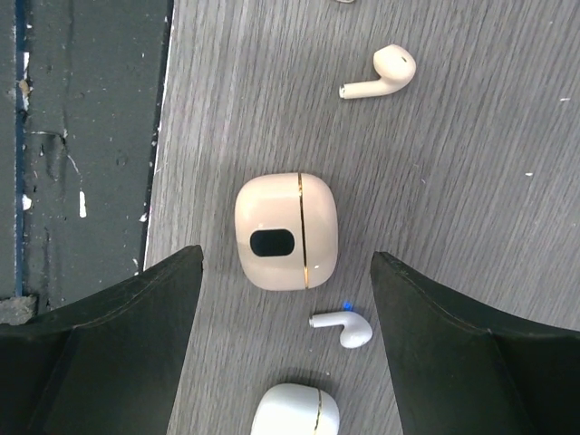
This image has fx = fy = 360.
Compare the depth of the beige charging case @ (285,231) and the white earbud @ (357,332); which is closer to the camera? Answer in JSON. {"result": "beige charging case"}
Who's farther from the camera here, the spot at (201,237) or the cream earbud @ (381,73)? Answer in JSON. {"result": "spot at (201,237)"}
what depth is the spot at (562,243) at
[inches] Answer in JSON. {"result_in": 6.9}
Guess how far the spot at (96,154) is from the lens. [inches] Answer in JSON. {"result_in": 6.4}
In the actual world, the black mat @ (82,136) is how far from the cream earbud @ (381,73) (inches)? Answer in JSON. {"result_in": 5.3}
Tell me the distance from the camera to the black mat @ (82,136). [inches] Answer in JSON. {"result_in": 6.3}
